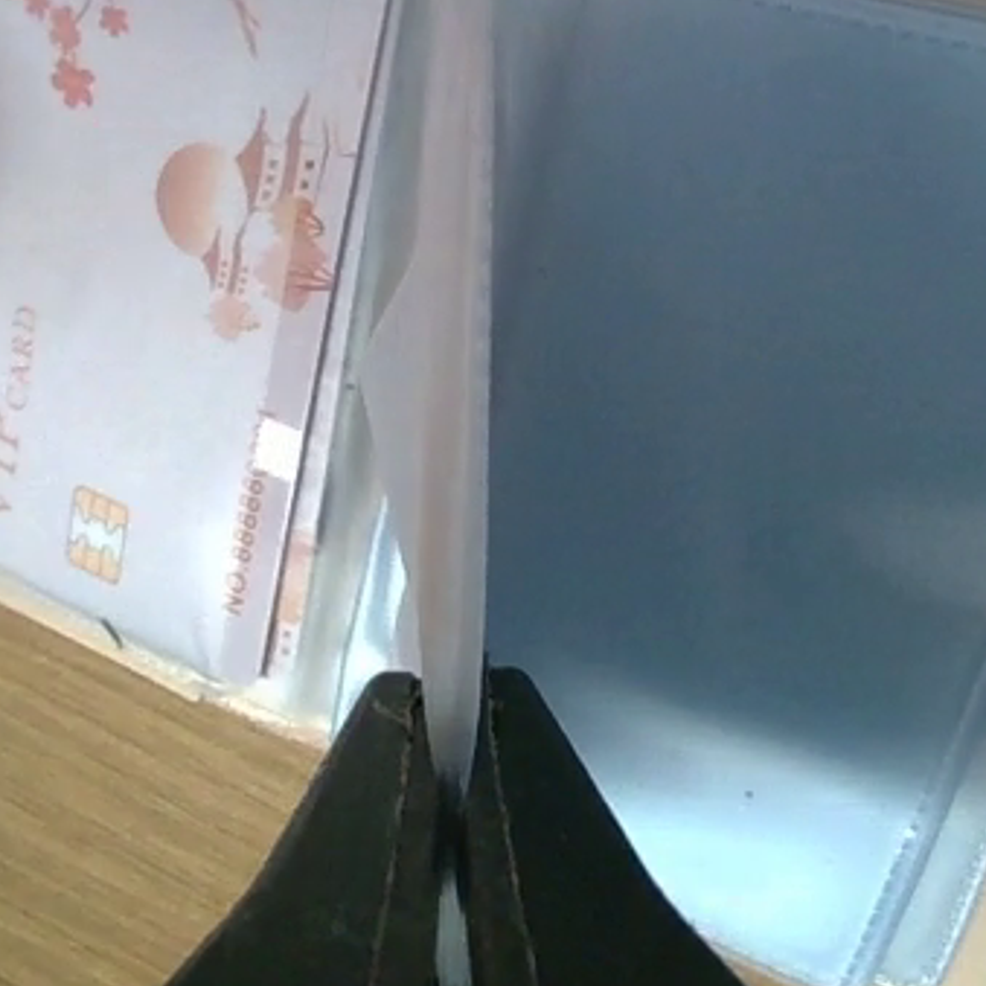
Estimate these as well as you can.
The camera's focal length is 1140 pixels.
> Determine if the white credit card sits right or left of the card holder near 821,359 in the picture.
left
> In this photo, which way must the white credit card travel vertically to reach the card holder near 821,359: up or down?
down
